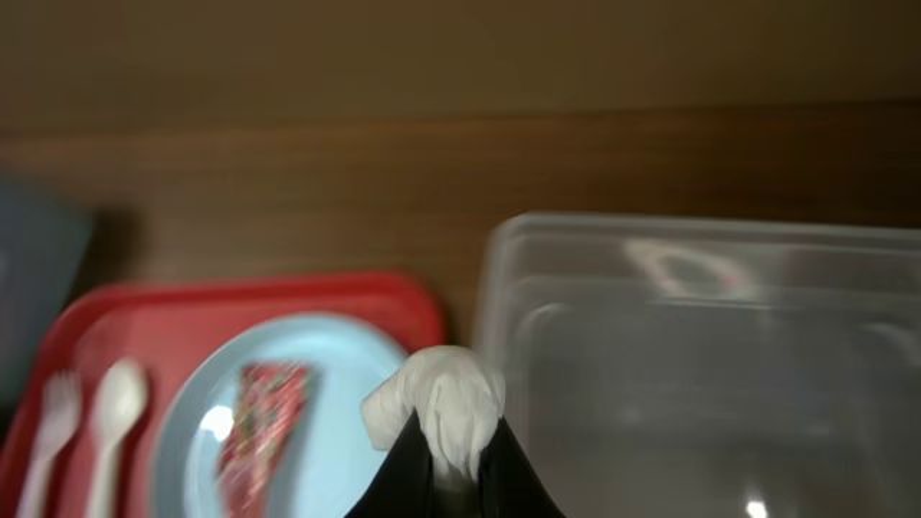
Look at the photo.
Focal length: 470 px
Along the approach axis only, how far from the fingertips to the red tray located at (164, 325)? In inches, please.
=> 8.8
lateral delta fingertips to the red tray
In inches, please. Positive means right.
=> -8.7
